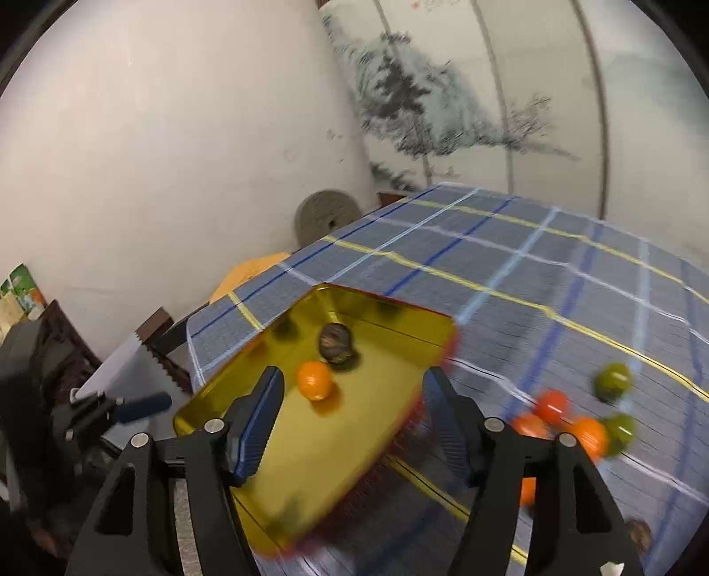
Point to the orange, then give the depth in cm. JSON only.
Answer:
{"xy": [314, 379], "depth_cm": 23.6}

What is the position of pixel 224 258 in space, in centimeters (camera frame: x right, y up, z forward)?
(-75.9, 25.3, 147.9)

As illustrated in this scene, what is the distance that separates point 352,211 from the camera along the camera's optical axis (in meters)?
1.681

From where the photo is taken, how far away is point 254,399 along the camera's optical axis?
0.296 ft

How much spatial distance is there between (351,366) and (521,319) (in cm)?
19.0

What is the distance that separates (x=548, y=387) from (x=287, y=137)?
1684 millimetres

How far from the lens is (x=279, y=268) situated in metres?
0.494

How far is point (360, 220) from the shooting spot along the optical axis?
57.6cm

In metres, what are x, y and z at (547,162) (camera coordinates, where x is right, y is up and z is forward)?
(0.681, 0.483, 0.678)

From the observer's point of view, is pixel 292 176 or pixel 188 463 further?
pixel 292 176

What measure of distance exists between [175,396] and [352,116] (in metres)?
1.836

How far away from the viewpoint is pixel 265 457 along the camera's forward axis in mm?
210

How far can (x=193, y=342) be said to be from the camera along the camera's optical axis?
1.254ft

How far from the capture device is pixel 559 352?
8.10 inches

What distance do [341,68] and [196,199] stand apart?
1.179 meters

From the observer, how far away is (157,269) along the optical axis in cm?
126.6

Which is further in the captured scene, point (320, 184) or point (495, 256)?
point (320, 184)

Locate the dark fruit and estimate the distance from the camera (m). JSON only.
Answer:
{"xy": [336, 346], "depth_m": 0.270}

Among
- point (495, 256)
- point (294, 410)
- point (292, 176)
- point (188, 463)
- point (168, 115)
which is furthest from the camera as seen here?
point (292, 176)
